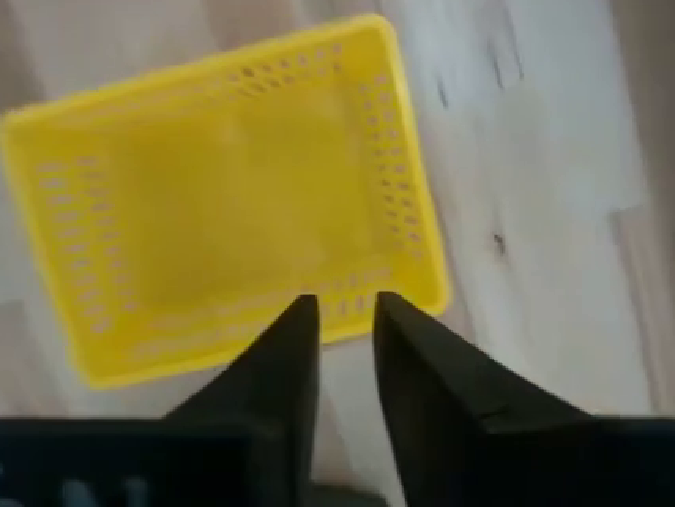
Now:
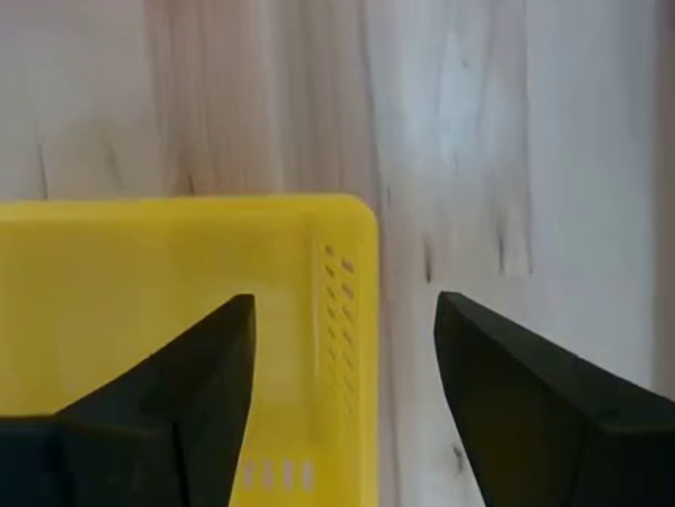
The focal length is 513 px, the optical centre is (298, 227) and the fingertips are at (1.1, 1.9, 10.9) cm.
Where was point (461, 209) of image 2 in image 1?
[458, 43]
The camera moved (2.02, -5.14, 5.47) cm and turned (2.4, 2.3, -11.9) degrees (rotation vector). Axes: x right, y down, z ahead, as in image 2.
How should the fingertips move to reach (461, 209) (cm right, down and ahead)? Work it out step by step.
Same point in image 1: (458, 43)
Lens distortion: small
With the camera's turn undone = (458, 43) rotated by (-2.4, -2.3, 11.9) degrees = (465, 103)
Shift in y = 103 - 209 = -106 px
Pixels from centre = 103 - 227 = -124 px
Depth = (focal length * move down - pixels from centre * move ahead) / shift = (513 * (-5.14) - (-124) * 5.47) / (-106) = (-2636.82 - (-678.28)) / (-106) = -1958.54 / (-106) = 18.5 cm
Right of the camera = (x - centre x) * depth / focal length = (461 - 298) * 18.5 / 513 = 5.9 cm
Down from the camera = (y - centre y) * depth / focal length = (209 - 227) * 18.5 / 513 = -0.6 cm
Offset = (right, down, depth) - fingertips = (5.9, -0.6, 18.5) - (1.1, 1.9, 10.9) = (4.8, -2.5, 7.6) cm
Would the fingertips close on that exact spot? no
